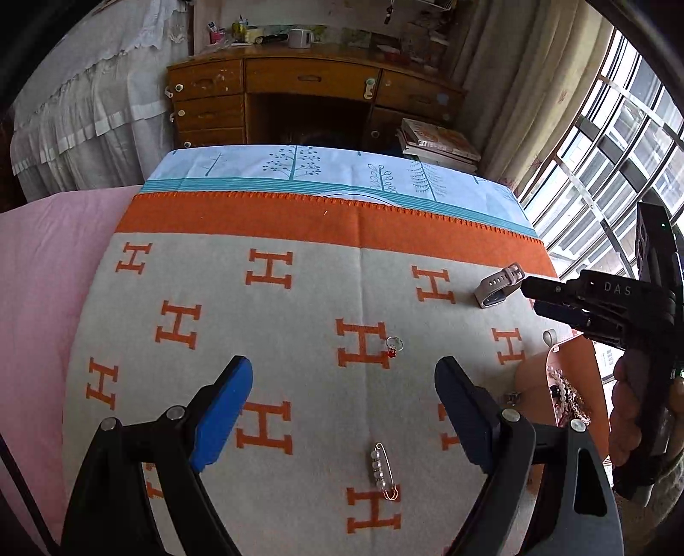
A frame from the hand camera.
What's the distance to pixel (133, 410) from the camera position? 0.16m.
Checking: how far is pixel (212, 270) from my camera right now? 0.24m.
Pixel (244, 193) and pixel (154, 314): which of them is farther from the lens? Pixel (244, 193).
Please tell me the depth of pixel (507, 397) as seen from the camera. 0.21m.
